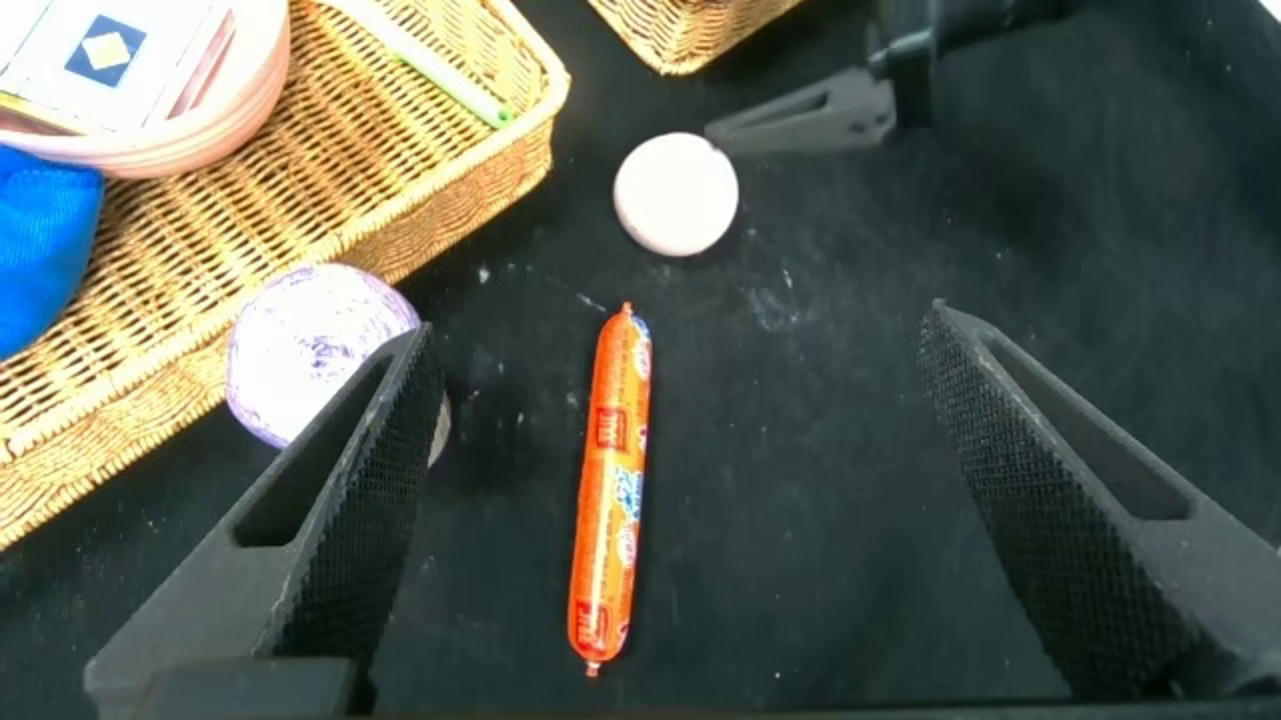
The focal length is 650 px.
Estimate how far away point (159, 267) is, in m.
0.303
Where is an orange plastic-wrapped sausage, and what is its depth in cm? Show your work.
Pixel: (603, 579)
Endpoints: (593, 677), (629, 304)
Apparent size = √((629 − 593)² + (677 − 304)²) = 375 px
Real size ≈ 17.8 cm
Depth = focal length × real size ÷ apparent size = 650 × 17.8 ÷ 375 = 30.9 cm
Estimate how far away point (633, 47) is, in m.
0.409
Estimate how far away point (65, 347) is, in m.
0.284
